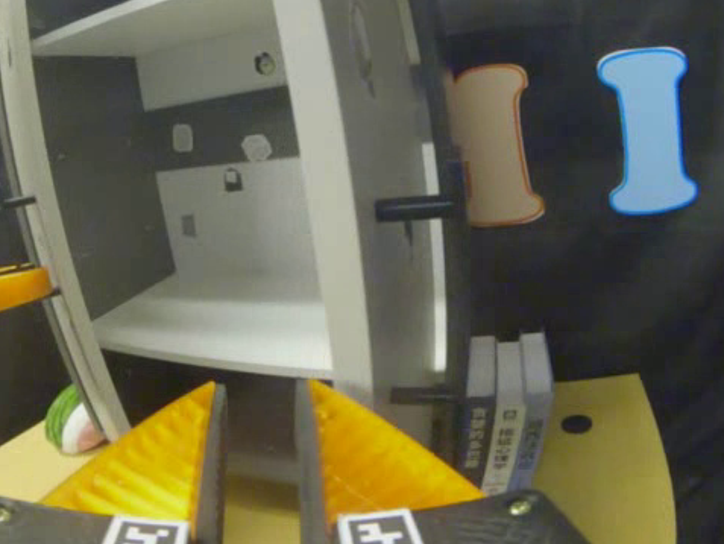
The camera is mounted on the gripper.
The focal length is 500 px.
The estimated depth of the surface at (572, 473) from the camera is 629 mm.
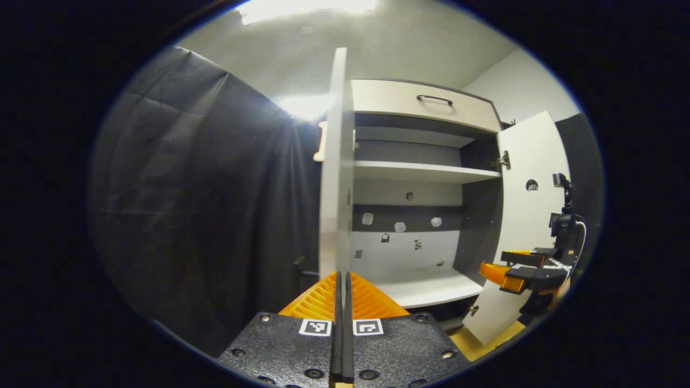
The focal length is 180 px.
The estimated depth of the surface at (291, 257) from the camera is 353 mm.
